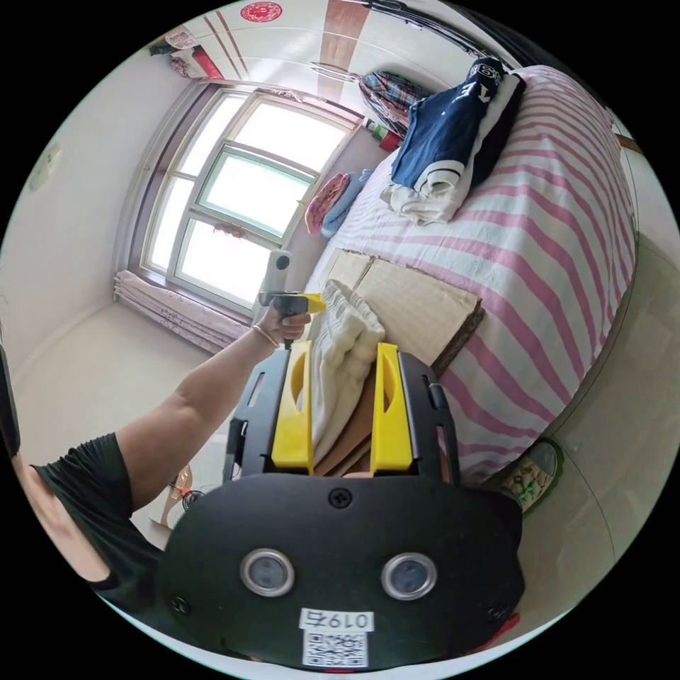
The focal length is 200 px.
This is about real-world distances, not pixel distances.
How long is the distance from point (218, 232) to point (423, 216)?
13.279 ft

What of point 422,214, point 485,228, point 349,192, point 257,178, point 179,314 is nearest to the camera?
point 485,228

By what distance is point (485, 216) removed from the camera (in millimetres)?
290

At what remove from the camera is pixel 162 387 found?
249.6cm

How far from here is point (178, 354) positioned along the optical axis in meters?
3.141

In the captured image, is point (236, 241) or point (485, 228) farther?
point (236, 241)

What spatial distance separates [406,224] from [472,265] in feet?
1.445

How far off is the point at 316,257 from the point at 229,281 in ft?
6.284

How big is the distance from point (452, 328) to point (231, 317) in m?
4.141

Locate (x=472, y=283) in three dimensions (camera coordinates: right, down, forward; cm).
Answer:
(24.4, -11.8, 30.6)

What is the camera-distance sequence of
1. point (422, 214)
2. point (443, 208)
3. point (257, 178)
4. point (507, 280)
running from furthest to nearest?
point (257, 178), point (422, 214), point (443, 208), point (507, 280)

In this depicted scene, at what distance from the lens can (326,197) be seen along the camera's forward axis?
2163 millimetres

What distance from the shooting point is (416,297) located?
42.4 cm

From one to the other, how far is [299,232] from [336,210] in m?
1.007

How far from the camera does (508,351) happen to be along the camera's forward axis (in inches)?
8.81

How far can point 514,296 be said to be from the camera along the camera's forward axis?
22.1 cm

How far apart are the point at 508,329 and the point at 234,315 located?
4.306 metres

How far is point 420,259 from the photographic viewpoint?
489mm

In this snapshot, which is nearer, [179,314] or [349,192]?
[349,192]

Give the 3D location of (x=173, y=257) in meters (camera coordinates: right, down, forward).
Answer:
(-3.534, -1.925, 3.061)

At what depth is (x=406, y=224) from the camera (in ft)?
2.049

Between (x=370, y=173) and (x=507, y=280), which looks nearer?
(x=507, y=280)

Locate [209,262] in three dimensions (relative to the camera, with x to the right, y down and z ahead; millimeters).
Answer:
(-2631, -1734, 3293)
